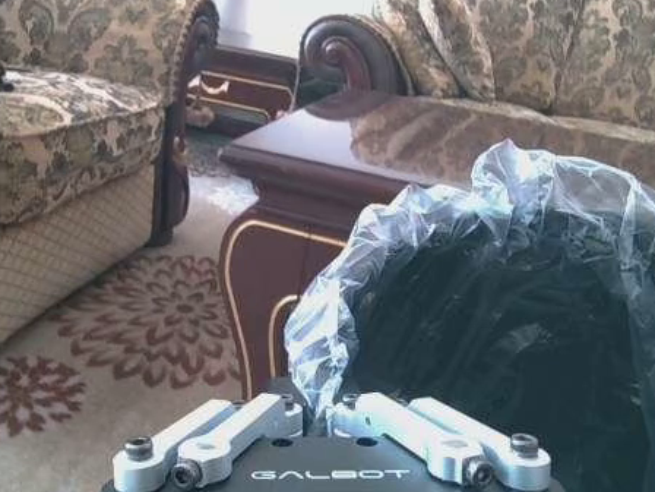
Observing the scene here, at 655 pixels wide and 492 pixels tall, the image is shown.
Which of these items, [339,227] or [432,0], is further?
[432,0]

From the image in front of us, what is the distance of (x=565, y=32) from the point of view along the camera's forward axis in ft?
7.262

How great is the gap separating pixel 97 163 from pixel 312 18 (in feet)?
6.072

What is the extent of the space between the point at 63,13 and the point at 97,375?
89.3 cm

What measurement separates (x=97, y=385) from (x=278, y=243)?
1.631 feet

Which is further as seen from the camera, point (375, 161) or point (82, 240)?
point (82, 240)

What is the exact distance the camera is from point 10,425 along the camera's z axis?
881 millimetres

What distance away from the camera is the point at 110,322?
1.198 metres

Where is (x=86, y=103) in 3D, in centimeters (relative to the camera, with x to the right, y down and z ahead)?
(-45.4, -27.0, 105.7)

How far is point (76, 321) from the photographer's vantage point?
1.179m

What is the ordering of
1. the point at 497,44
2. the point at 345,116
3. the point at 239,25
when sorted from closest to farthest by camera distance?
the point at 345,116 → the point at 497,44 → the point at 239,25

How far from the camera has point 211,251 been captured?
161.3cm

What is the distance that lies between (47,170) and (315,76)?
1.136 m

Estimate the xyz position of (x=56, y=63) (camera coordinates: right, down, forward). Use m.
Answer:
(-0.662, -0.446, 1.359)

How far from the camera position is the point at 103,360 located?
107.9 centimetres

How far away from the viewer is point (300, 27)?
2.669 meters

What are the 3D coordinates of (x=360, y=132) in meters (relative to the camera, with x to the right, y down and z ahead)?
(0.051, -0.179, 0.921)

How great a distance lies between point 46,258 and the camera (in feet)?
3.473

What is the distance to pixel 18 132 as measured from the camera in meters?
0.864

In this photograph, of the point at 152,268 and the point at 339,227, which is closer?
the point at 339,227

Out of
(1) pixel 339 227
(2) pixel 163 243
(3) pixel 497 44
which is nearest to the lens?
(1) pixel 339 227

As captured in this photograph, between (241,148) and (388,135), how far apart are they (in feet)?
1.021

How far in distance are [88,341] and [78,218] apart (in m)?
0.250
